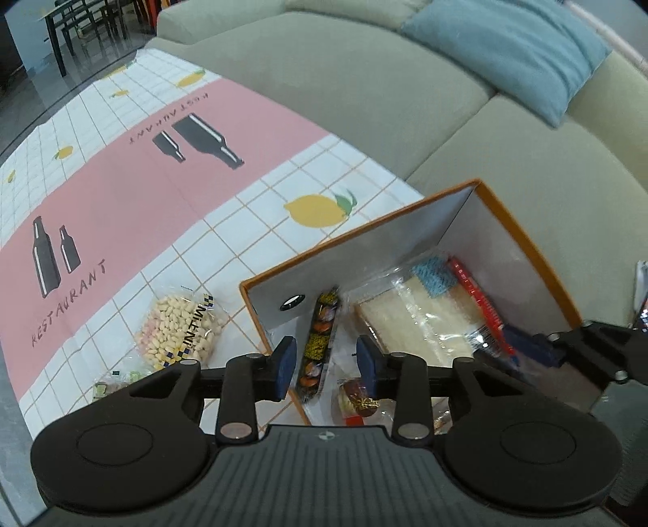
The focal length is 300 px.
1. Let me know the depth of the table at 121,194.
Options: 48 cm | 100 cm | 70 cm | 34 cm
34 cm
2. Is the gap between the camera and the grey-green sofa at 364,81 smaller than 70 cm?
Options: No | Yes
Yes
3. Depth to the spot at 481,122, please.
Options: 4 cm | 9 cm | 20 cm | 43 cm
43 cm
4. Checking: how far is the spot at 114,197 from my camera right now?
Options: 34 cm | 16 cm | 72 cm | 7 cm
34 cm
